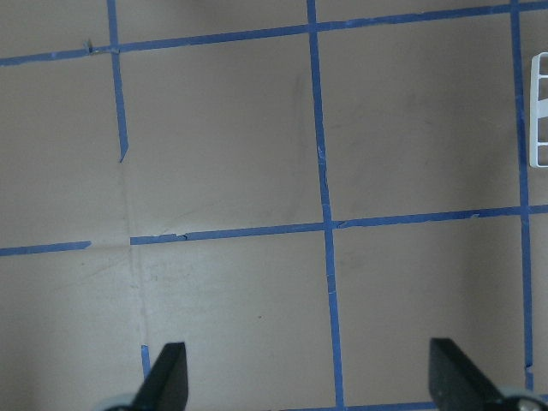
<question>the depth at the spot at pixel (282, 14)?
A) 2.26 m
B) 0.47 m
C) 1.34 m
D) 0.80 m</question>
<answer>B</answer>
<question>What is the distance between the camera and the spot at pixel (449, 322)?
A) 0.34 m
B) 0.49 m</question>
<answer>B</answer>
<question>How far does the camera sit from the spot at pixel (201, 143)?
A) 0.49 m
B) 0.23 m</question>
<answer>A</answer>
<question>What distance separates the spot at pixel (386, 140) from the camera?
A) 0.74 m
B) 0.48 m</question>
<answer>B</answer>
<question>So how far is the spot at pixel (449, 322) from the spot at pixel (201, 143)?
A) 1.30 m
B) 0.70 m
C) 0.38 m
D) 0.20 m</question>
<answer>C</answer>
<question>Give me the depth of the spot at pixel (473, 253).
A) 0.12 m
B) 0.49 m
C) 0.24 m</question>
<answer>B</answer>
